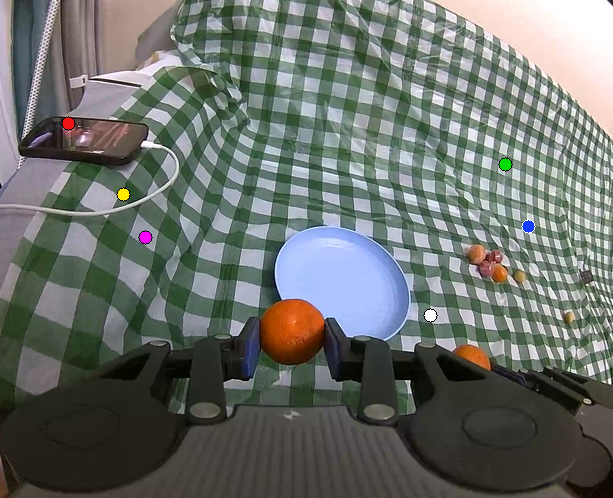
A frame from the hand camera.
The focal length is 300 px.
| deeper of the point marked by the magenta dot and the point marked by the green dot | the point marked by the green dot |
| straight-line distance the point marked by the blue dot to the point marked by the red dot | 40.2 in |
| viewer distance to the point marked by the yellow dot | 10.2 in |
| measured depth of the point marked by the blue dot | 26.3 in |
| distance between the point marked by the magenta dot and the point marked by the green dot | 33.7 in |
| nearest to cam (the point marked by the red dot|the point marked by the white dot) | the point marked by the red dot |
